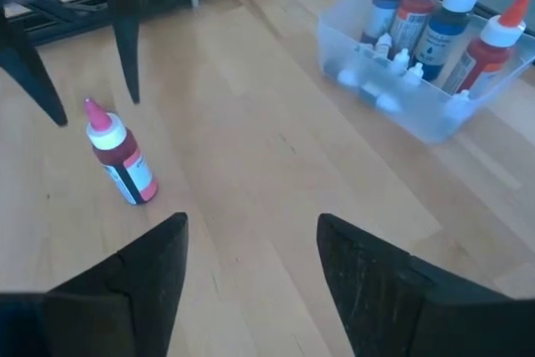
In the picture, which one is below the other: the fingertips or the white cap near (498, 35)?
the fingertips
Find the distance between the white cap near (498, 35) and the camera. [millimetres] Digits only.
273
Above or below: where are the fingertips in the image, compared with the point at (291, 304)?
above
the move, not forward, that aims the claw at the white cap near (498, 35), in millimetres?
right 225, up 75
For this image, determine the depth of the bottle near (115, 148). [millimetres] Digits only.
249
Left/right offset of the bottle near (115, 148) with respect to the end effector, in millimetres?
left 97
